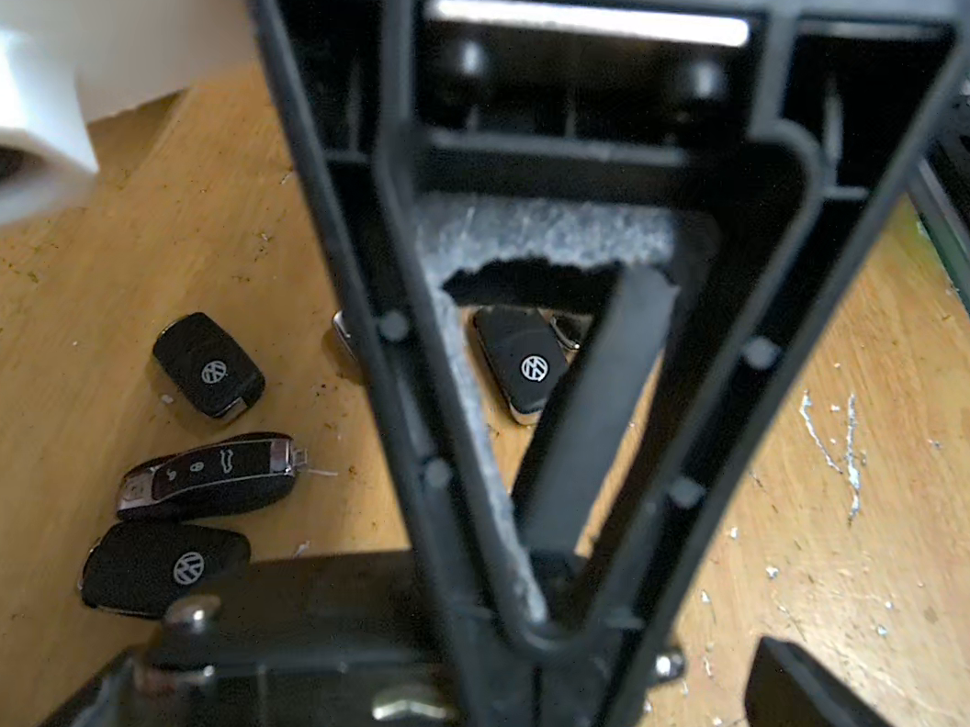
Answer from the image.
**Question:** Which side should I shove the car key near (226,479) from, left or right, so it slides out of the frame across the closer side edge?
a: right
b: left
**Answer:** a: right

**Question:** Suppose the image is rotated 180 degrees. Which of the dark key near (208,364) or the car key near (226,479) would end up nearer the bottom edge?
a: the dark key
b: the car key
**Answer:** a: the dark key

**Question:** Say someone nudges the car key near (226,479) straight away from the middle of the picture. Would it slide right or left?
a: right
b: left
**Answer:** b: left

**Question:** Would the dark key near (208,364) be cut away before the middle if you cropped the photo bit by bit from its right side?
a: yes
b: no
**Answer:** b: no

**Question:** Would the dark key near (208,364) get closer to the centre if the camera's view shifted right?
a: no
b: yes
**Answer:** a: no

